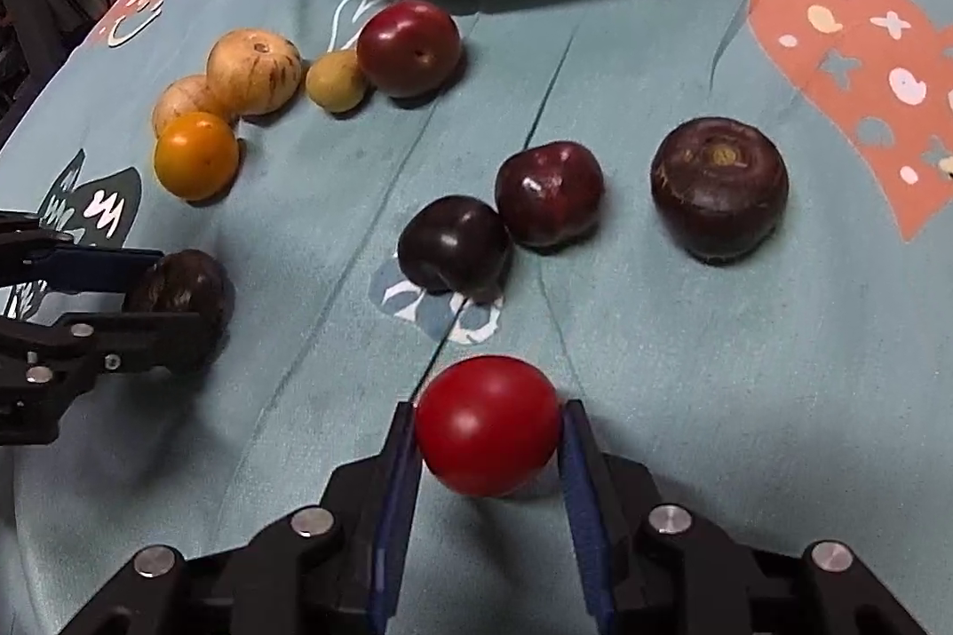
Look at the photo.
Imagine a barrier running down the right edge of the frame. Which would be nearer to it sideways, the red tomato located at 488,419 or the dark fruit located at 719,178?
(A) the dark fruit (B) the red tomato

A

Scanning upward from the bottom edge of the image, which of the dark fruit located at 719,178 or the red tomato located at 488,419 do you hit last?
(A) the dark fruit (B) the red tomato

A

To widen the gap between the orange located at 196,150 and the dark fruit located at 719,178, which way in the picture should the orange located at 196,150 be slid, right or left?
(A) right (B) left

B

Would the orange located at 196,150 sit on the right once the photo is rotated through 180 degrees?
(A) yes (B) no

A

